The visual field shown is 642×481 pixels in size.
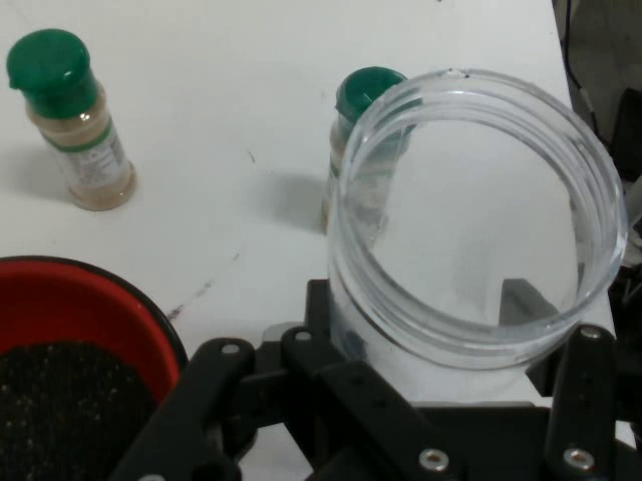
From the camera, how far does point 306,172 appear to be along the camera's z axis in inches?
14.74

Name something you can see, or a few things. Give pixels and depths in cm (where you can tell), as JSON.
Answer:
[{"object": "clear jar", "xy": [471, 221]}, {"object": "red bowl", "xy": [70, 332], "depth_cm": 29.0}]

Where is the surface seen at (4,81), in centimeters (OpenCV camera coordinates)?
(-20.8, -10.4, 40.1)

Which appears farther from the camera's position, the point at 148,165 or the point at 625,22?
the point at 625,22

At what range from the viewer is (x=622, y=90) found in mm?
1174

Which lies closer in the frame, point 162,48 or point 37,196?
point 37,196

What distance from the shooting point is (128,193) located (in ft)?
1.173

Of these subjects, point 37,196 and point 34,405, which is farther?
point 37,196

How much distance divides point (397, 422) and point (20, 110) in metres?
0.370

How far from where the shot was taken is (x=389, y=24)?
1.455ft

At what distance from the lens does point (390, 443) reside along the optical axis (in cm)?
9.7

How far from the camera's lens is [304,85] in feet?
1.347

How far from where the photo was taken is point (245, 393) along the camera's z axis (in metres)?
0.134

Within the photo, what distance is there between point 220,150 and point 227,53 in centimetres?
8.5

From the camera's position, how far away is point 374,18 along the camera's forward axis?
0.446 metres

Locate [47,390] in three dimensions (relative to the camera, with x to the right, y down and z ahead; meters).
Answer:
(-0.127, 0.070, 0.284)

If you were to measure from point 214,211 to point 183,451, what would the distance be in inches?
10.42

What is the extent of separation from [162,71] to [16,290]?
0.644ft
